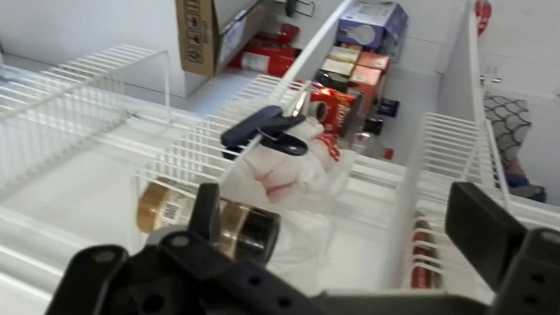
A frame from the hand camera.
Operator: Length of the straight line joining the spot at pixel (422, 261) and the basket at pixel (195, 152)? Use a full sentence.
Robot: In the real scene, the spot at pixel (422, 261) and the basket at pixel (195, 152) are separated by 18.1 centimetres, point to point.
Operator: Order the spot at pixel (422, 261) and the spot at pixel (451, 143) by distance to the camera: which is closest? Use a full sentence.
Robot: Between the spot at pixel (422, 261) and the spot at pixel (451, 143), the one more in the foreground is the spot at pixel (422, 261).
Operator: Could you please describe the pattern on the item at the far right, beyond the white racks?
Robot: It has a dark, net-like pattern of curved lines on a lighter background.
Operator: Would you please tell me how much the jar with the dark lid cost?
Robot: I'm sorry, but the photo can't tell me the jar's price.
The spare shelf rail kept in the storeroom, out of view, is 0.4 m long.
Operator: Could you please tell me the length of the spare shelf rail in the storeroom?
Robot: 0.4 m
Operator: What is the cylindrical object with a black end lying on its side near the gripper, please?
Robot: A jar with a dark lid
